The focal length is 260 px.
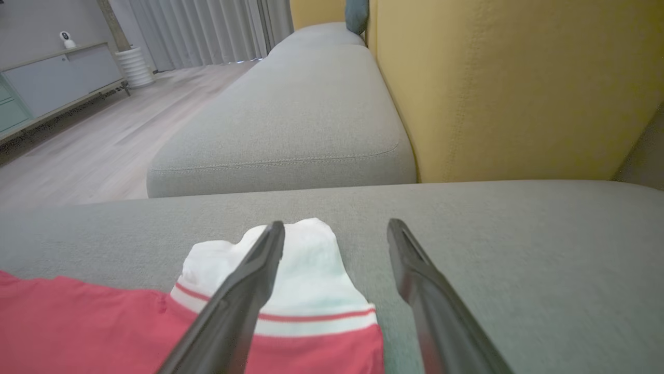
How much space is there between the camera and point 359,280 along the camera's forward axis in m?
0.206

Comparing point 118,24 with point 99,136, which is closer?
point 99,136

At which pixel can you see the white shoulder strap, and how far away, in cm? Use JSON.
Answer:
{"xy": [306, 280], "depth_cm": 19.6}

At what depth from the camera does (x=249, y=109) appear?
1.983ft

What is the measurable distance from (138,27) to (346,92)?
155.31 inches

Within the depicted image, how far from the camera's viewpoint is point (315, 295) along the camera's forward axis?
18.4 centimetres

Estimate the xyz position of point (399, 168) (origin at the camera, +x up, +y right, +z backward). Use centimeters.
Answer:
(7.6, 12.8, -48.4)

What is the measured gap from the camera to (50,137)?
1.840 m

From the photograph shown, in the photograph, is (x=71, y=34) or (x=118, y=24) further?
(x=118, y=24)

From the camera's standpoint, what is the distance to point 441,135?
0.410 metres

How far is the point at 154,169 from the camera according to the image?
1.674ft

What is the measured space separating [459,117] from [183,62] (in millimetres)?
4078

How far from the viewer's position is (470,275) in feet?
0.661

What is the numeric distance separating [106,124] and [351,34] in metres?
1.932

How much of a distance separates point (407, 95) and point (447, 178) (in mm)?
235

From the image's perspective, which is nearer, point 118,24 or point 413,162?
point 413,162

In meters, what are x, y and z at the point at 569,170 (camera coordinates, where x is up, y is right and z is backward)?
(0.059, 0.371, -0.386)

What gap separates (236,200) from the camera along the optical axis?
332 millimetres
